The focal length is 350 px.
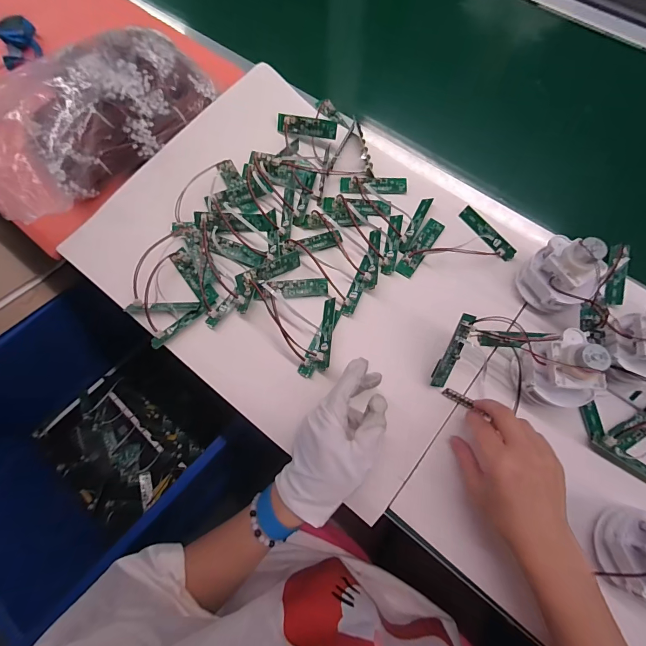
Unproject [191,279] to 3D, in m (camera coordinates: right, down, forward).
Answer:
(-0.157, -0.052, 0.414)

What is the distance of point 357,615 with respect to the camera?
0.33 m

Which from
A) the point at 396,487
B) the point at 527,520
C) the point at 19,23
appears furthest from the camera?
the point at 19,23

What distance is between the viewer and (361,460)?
0.972ft

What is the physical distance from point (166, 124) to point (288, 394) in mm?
380

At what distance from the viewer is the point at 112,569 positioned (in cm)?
32.7

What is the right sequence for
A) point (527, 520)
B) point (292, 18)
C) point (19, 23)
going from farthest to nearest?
point (292, 18)
point (19, 23)
point (527, 520)

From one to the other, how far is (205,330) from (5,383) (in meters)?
0.54

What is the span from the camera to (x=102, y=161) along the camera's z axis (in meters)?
0.43

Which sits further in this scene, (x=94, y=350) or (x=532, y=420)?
(x=94, y=350)

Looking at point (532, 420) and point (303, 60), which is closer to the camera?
point (532, 420)

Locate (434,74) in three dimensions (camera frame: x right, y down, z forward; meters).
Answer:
(0.317, -0.704, 0.979)

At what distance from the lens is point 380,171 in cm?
46.2

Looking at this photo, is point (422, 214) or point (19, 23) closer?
point (422, 214)

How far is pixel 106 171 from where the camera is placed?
438mm

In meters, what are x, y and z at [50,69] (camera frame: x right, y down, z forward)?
(-0.340, -0.317, 0.432)

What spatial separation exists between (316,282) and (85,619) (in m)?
0.35

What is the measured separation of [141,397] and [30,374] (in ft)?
0.69

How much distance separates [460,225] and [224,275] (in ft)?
0.99

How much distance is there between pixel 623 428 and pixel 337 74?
1.06 metres

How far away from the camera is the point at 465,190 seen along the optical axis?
1.494 ft

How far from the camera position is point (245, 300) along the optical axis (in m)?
0.39

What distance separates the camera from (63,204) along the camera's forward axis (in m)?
0.41
